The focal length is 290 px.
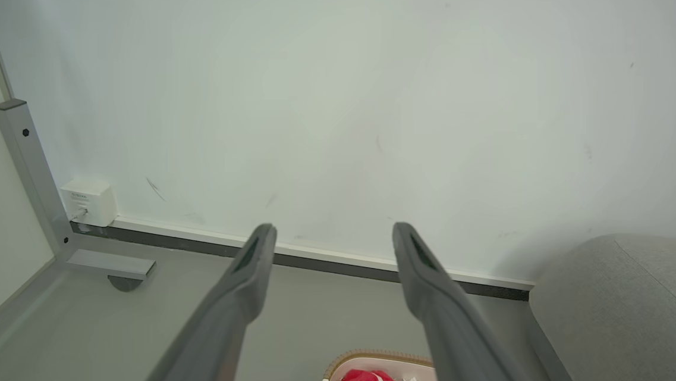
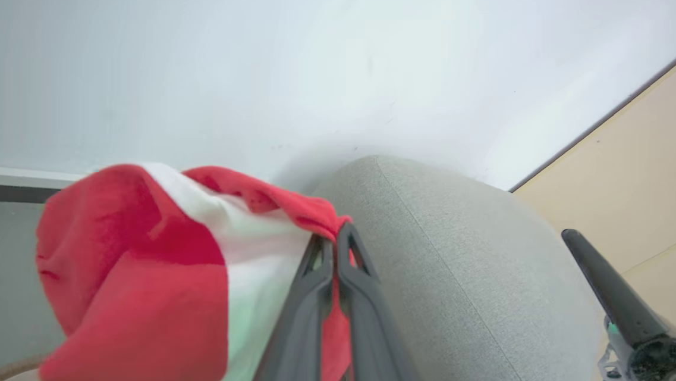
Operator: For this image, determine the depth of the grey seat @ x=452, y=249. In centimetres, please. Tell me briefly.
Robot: I'd say 46 cm.
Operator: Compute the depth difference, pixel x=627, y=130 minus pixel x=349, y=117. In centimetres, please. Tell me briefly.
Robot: 57 cm more distance.
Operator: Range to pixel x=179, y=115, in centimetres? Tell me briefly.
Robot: Estimated at 46 cm.
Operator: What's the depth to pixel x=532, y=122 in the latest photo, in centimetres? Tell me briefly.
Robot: Approximately 109 cm.
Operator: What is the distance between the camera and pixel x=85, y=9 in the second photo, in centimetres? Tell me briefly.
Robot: Looks like 31 cm.
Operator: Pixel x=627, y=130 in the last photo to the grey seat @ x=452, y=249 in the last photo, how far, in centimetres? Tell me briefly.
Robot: My estimate is 132 cm.
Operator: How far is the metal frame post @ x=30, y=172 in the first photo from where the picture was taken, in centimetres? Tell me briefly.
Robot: Maybe 45 cm.
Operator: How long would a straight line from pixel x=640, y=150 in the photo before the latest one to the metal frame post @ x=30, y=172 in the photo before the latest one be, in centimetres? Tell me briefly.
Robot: I get 117 cm.
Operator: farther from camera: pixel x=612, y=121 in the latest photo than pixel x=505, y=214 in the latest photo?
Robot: yes
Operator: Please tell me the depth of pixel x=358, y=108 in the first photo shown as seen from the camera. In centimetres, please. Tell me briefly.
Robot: It's 57 cm away.
